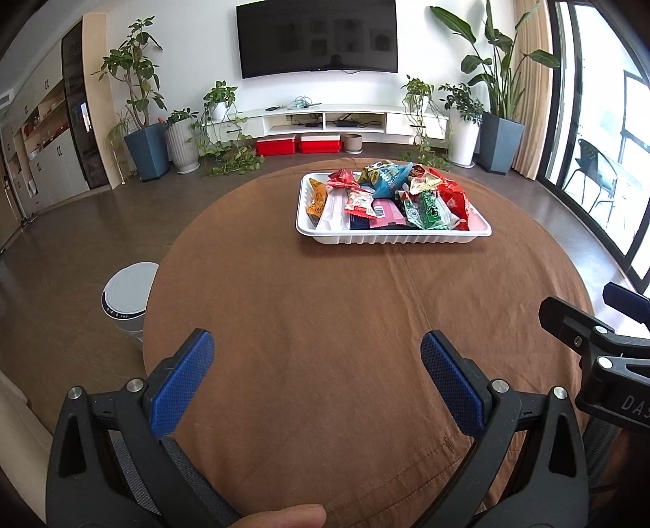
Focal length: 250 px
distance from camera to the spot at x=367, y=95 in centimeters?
178.7 centimeters

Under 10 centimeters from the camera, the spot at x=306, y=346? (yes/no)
no

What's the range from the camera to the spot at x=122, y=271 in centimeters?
51.9 centimeters

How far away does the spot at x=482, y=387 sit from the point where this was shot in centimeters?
6.1 centimeters

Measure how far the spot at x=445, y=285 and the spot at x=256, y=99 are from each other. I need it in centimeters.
222.7 centimeters

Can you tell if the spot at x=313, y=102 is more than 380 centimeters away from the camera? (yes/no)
no

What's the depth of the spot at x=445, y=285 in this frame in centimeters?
24.9 centimeters

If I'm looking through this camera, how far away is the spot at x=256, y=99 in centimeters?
182.1 centimeters

